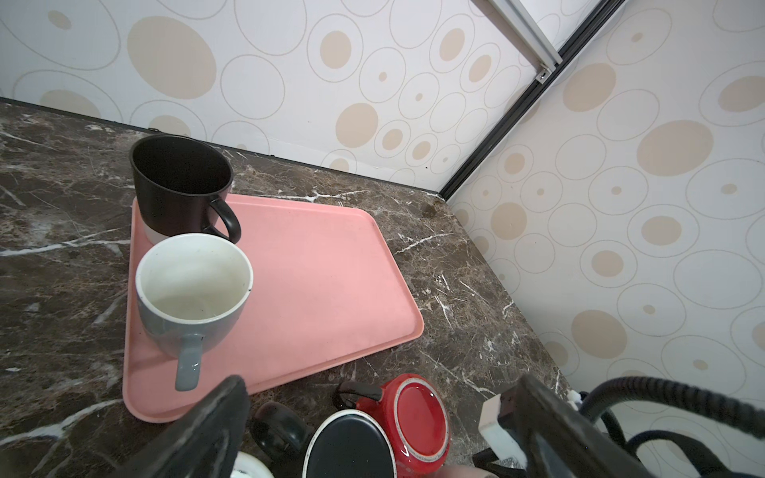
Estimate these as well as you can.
Taking max over x of the image's centre point and the gray mug near (195, 271), which would be picked, the object or the centre? The centre.
If I crop the image to keep only what lies left of the gripper, will the gray mug near (195, 271) still be in the crop? Yes.
If this photo were flipped upside down, would the black mug near (181, 173) appear below the gray mug near (195, 271)? Yes.
